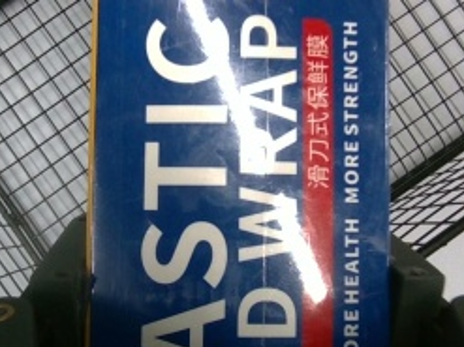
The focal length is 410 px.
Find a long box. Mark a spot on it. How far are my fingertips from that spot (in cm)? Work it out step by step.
Where the fingertips would meet: at (228, 248), depth ~ 11.2 cm
Long box: at (235, 226), depth ~ 7.4 cm
Ahead = object depth - fingertip depth = 7.4 - 11.2 = -3.8 cm
Right of the fingertips ~ -0.2 cm
Down from the fingertips ~ -0.6 cm
Total distance = sqrt(ahead**2 + right**2 + down**2) = sqrt((-3.8)**2 + (-0.2)**2 + (-0.6)**2) = 3.9 cm
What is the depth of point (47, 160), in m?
0.218
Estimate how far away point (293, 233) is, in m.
0.074
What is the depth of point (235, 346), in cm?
7.2
